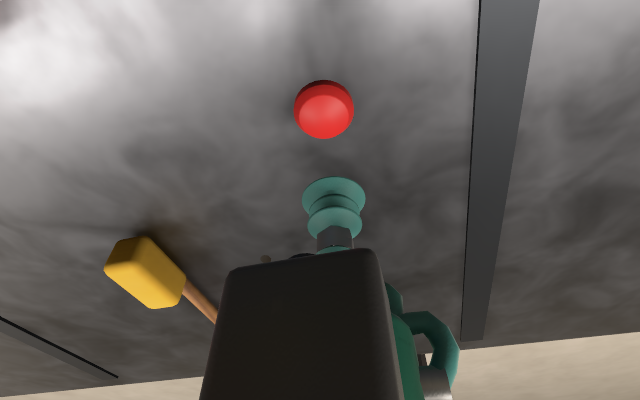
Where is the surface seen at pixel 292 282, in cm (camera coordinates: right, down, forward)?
(-0.5, 1.5, 6.4)

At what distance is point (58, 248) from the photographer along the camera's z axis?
0.273 metres

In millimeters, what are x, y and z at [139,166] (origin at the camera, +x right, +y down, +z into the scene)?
(-112, -21, 214)

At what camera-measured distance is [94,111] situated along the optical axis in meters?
0.187

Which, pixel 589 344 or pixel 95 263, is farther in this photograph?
pixel 589 344

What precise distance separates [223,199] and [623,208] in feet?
0.917

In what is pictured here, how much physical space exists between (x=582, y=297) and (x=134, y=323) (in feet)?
1.480

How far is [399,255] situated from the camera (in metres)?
0.282

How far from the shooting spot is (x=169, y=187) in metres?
0.227

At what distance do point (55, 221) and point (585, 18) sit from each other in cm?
33.9

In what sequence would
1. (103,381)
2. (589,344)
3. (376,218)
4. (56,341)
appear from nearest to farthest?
1. (376,218)
2. (56,341)
3. (103,381)
4. (589,344)

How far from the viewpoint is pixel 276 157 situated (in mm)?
210

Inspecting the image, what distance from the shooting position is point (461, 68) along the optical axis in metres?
0.171

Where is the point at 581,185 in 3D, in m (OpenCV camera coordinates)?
(0.172, -0.010, 0.227)

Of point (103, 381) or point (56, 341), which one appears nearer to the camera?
point (56, 341)

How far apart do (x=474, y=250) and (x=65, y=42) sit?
0.288 meters

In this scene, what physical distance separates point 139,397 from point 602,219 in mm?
4046

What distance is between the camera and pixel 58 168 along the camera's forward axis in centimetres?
21.5

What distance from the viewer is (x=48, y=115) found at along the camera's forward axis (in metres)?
0.188

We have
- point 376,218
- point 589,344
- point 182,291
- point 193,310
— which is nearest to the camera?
point 376,218

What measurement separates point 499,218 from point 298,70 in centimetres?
17.5

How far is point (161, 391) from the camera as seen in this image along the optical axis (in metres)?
3.159
